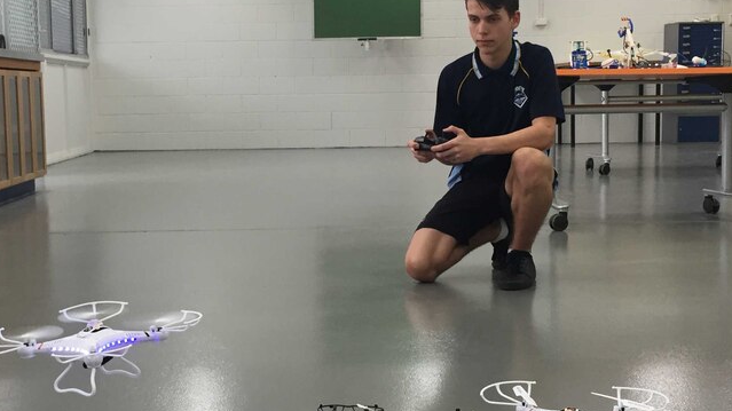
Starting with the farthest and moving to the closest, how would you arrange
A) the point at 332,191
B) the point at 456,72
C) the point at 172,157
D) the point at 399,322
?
the point at 172,157
the point at 332,191
the point at 456,72
the point at 399,322

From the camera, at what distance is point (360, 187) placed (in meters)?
6.35

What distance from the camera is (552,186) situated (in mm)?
3192

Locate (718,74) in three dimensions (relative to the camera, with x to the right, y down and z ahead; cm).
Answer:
(168, -62, 468)

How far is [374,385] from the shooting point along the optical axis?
2079 millimetres

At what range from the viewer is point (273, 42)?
10.6 meters

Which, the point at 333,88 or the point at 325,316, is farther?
the point at 333,88

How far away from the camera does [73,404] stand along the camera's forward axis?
1953 millimetres

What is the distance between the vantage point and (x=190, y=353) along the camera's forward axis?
2.36 meters

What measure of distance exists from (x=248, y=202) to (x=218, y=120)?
536 centimetres

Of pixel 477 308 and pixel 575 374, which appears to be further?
pixel 477 308

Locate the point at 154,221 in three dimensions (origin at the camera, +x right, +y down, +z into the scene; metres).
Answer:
(-1.07, 0.08, 4.79)

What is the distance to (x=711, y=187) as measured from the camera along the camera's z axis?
19.5 feet

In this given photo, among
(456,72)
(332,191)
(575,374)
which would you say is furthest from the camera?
(332,191)

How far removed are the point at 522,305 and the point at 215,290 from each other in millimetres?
989

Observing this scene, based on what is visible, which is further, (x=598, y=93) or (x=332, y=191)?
(x=598, y=93)

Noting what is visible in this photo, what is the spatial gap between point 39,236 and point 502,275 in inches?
89.6

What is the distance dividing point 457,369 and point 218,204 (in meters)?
3.47

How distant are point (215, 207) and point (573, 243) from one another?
214 centimetres

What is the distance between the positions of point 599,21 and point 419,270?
8.17 metres

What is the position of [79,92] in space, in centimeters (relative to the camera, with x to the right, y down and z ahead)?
(-306, -121, 1017)

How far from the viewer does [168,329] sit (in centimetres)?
259

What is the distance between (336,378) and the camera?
84.1 inches
